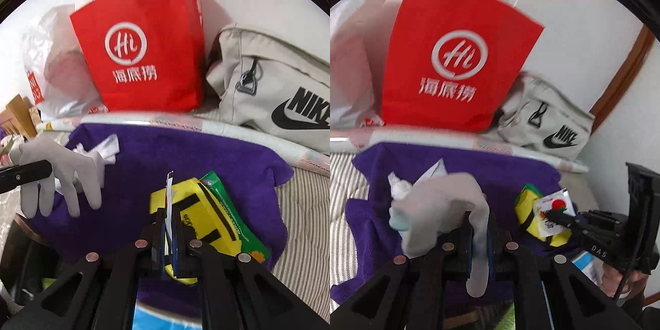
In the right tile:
(1) distance from camera to the white glove at (440, 203)?
1: 2.9 cm
2: 5.3 cm
3: 9.8 cm
Solution: 3
(2) How much is the distance from the small packet at (545, 205) to the purple towel at (506, 173)?
1: 9.9 cm
2: 6.3 cm
3: 4.0 cm
Solution: 1
(3) How far is the small packet at (545, 205) from me, looking through this camera?
1: 10.1 cm
2: 21.8 cm
Solution: 2
